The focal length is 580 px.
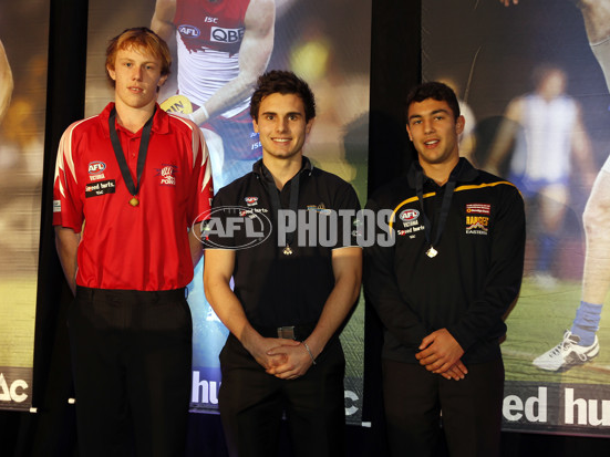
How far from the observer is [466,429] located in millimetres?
2262

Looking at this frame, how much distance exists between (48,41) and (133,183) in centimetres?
152

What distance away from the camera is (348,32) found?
312 centimetres

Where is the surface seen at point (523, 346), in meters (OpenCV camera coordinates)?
(1.10, 0.60, 2.96)

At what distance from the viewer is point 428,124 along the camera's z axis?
100 inches

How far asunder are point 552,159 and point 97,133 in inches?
87.3

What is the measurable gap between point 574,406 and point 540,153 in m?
1.27

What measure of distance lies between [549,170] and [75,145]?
229 centimetres

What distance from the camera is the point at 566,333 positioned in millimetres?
2938

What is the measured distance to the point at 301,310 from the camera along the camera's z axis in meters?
2.25

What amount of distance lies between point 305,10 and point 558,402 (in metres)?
2.42

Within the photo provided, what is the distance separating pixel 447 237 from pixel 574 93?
1208 mm

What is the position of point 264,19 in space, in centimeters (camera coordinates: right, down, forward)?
(-23, -116, 322)

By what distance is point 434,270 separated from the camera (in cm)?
239

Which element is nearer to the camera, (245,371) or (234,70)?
(245,371)

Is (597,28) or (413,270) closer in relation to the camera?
(413,270)

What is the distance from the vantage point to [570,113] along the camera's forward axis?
9.81ft

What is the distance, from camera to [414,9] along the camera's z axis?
10.4 ft

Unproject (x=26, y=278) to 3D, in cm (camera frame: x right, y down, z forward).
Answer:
(-160, 29, 331)

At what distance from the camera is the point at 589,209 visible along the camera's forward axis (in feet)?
9.69

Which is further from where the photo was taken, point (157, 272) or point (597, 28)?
point (597, 28)
